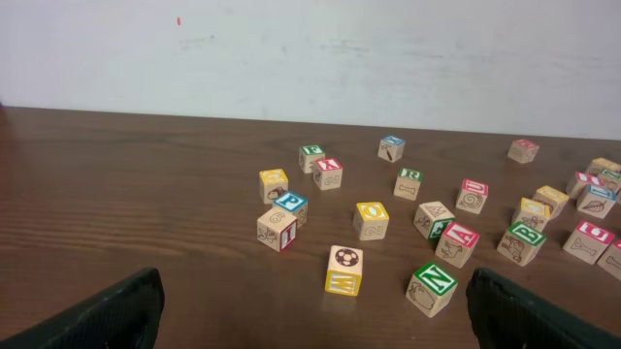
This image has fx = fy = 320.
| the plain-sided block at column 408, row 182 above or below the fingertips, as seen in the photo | above |
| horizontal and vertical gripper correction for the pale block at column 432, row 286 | right 10.1 centimeters and down 12.9 centimeters |
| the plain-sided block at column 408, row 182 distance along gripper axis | 29.4 centimeters |
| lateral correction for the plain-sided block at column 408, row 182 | right |
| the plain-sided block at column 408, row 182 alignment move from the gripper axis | right 12.5 centimeters and down 11.8 centimeters |
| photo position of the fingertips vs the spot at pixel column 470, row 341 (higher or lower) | higher |
